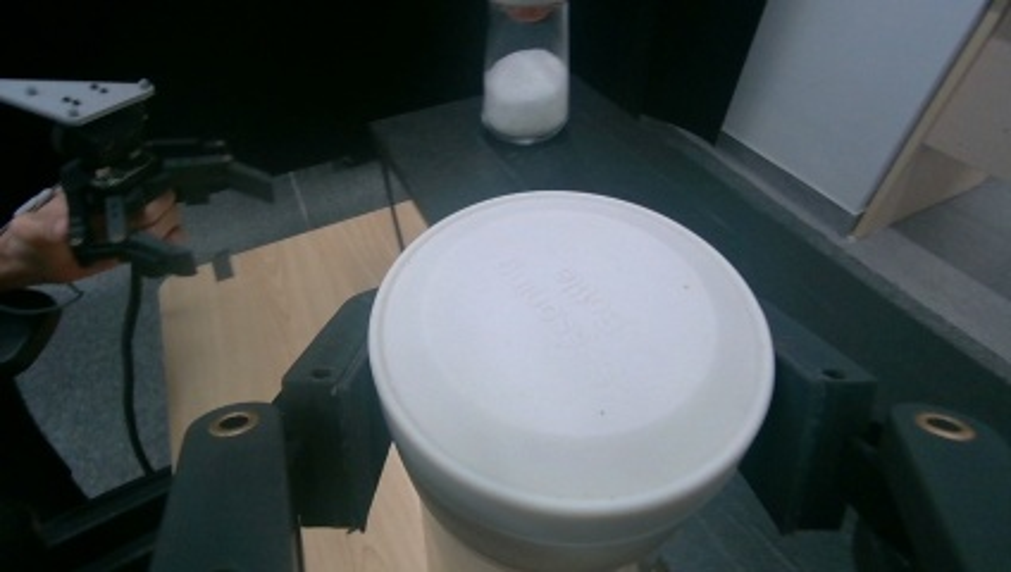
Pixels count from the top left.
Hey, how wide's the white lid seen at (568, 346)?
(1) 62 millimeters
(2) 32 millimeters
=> 1
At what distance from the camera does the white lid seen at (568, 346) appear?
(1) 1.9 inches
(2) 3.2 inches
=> 2
